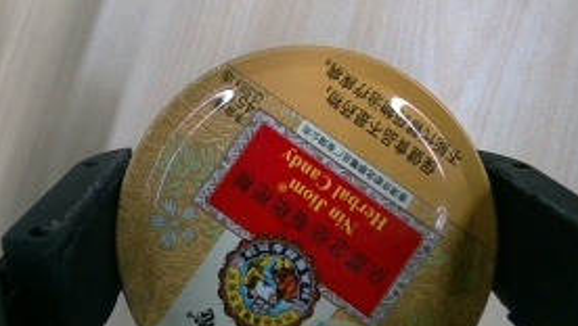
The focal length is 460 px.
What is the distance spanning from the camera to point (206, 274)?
0.257 feet

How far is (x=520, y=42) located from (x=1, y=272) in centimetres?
16.4

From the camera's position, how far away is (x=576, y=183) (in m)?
0.16

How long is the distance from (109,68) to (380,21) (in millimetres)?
92

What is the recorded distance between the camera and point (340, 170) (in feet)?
0.26

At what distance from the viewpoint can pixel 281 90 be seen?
0.08 meters

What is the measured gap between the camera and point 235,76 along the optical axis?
0.08 metres

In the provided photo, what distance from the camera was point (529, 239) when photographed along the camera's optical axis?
0.08 meters

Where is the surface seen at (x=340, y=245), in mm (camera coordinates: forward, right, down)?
(79, 9, 14)

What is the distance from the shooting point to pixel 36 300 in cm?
6.5

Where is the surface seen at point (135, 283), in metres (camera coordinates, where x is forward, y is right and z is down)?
(0.079, -0.027, 0.021)

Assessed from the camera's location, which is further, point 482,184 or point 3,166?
point 3,166

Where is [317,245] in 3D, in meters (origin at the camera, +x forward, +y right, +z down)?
(0.079, 0.005, 0.014)

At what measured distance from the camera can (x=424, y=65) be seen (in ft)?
0.51

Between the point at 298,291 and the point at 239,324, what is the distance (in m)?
0.01

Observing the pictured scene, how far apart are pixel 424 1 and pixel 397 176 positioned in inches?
3.96

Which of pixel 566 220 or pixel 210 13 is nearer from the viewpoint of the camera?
pixel 566 220

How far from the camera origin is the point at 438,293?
3.18 inches

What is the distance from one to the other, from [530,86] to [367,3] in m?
0.06

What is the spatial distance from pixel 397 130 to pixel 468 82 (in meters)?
0.09
